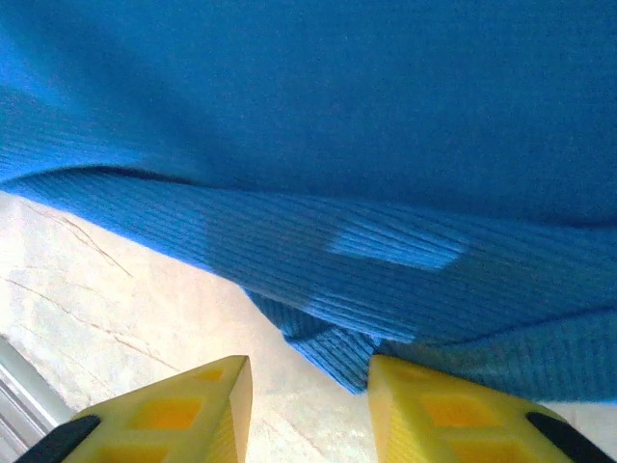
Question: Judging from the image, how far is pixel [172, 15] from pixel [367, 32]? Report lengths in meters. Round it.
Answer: About 0.04 m

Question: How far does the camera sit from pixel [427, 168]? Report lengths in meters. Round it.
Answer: About 0.07 m

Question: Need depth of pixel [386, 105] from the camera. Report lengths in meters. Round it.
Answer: About 0.07 m

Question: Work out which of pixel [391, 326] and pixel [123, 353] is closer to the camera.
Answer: Pixel [391, 326]

